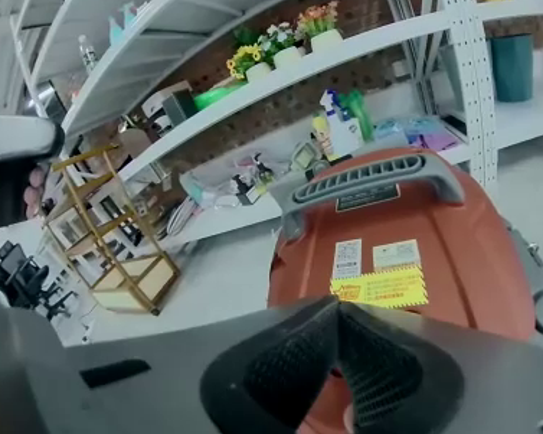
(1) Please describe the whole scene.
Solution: A large reddish-orange machine with a grey handle and several labels stands close to the camera, with dark gripper fingers at the bottom. Behind it, white shelves hold potted flowers, bottles and assorted items. A wooden rack stands on the left side, with a dark office chair further back.
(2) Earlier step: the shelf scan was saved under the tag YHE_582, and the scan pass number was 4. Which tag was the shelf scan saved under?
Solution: YHE_582
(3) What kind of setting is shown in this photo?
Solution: It is an indoor room with white shelves against a brick-patterned wall.
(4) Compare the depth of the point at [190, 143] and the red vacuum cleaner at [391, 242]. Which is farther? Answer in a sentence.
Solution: In terms of distance to the camera, between the point at [190, 143] and the red vacuum cleaner at [391, 242] the larger belongs to the point at [190, 143].
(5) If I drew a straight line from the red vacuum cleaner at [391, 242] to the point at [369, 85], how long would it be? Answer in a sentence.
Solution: From the red vacuum cleaner at [391, 242] to the point at [369, 85] it is 120.9 centimetres.
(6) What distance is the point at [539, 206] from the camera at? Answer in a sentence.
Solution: The camera depth at the point at [539, 206] is 33.8 centimetres.
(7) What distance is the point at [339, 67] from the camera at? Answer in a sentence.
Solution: From the viewpoint of this photo, the point at [339, 67] is 98.6 centimetres away.
